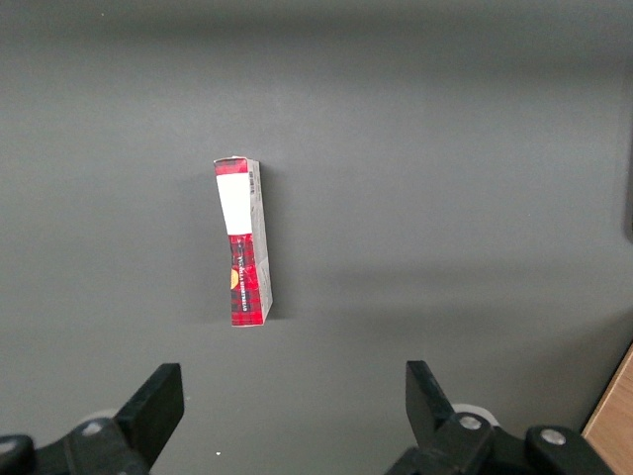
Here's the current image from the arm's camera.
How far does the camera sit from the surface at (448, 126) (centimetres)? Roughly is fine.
The camera is 50 centimetres from the surface at (448, 126).
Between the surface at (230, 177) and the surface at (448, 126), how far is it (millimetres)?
Just about 290 millimetres.
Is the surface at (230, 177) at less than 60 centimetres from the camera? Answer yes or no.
yes
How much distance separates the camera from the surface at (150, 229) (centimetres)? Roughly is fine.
53 centimetres.
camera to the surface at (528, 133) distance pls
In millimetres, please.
Roughly 505 millimetres.
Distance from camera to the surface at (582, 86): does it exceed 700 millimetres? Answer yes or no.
no
